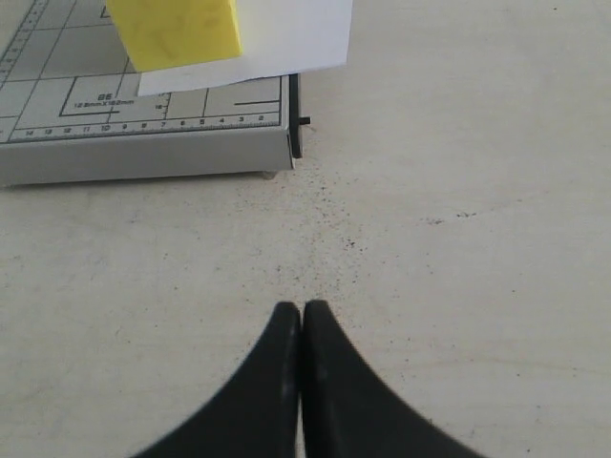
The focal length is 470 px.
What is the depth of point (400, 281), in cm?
21.9
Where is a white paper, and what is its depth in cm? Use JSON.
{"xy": [289, 35], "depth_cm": 27.7}
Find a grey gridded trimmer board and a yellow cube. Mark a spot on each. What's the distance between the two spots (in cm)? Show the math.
Grey gridded trimmer board: pixel (74, 123), depth ≈ 24.6 cm
Yellow cube: pixel (164, 33), depth ≈ 24.9 cm
Gap in the image plane ≈ 6.6 cm
Depth gap = 24.9 - 24.6 = 0.3 cm
Distance = sqrt(gap in the image plane^2 + depth gap^2) = sqrt(6.6^2 + 0.3^2) = 6.6 cm
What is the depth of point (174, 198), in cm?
26.0
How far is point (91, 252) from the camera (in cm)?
24.4
